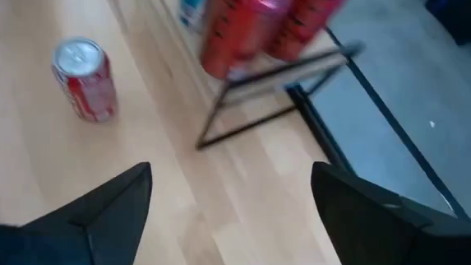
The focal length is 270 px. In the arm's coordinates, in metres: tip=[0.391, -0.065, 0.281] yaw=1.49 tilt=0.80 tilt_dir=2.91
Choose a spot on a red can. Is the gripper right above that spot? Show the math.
Red can: pixel (249, 9)
Where the gripper would land: (181, 235)
Gap right in the picture ≈ 0.026 m
Gap up in the picture ≈ 0.147 m
Picture right, in the arm's axes = (cos(yaw), sin(yaw)) = (cos(1.49), sin(1.49)) = (0.081, 0.997)
Picture up, in the arm's axes = (-sin(yaw), cos(yaw)) = (-0.997, 0.081)
Move = gap right × picture right + gap up × picture up = 0.026 × (0.081, 0.997) + 0.147 × (-0.997, 0.081) = (-0.144, 0.038) m
New position = tip + move = (0.391, -0.065) + (-0.144, 0.038) = (0.247, -0.027) m
Length of the move = √((-0.144)² + 0.038²) = 0.149 m
Lined up (within 0.02 m)? 0.149 ≥ 0.02, so no
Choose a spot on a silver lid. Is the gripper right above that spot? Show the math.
Silver lid: pixel (79, 54)
Where the gripper would land: (181, 235)
Gap right in the picture ≈ -0.134 m
Gap up in the picture ≈ 0.177 m
Picture right, in the arm's axes = (cos(yaw), sin(yaw)) = (cos(1.49), sin(1.49)) = (0.081, 0.997)
Picture up, in the arm's axes = (-sin(yaw), cos(yaw)) = (-0.997, 0.081)
Move = gap right × picture right + gap up × picture up = -0.134 × (0.081, 0.997) + 0.177 × (-0.997, 0.081) = (-0.187, -0.119) m
New position = tip + move = (0.391, -0.065) + (-0.187, -0.119) = (0.204, -0.184) m
Length of the move = √((-0.187)² + (-0.119)²) = 0.222 m
Lined up (within 0.02 m)? 0.222 ≥ 0.02, so no
